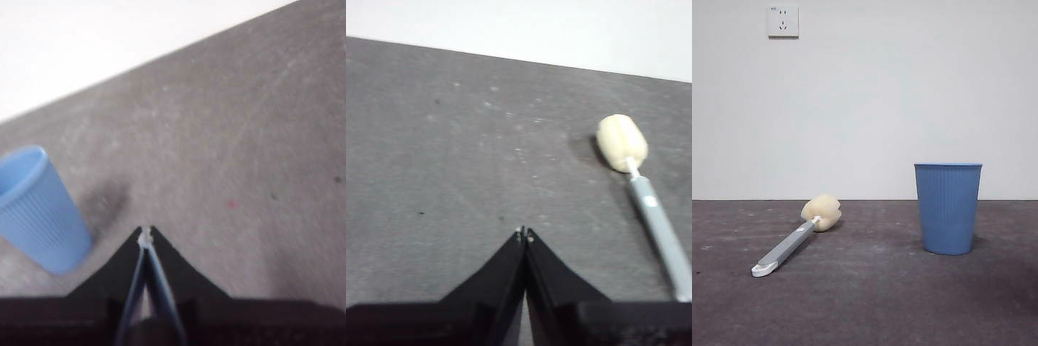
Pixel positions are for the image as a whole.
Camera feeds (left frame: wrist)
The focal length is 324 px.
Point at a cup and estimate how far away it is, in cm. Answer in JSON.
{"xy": [33, 209], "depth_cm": 27.6}
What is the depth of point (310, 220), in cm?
25.8
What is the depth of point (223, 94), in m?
0.478
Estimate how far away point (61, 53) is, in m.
0.764
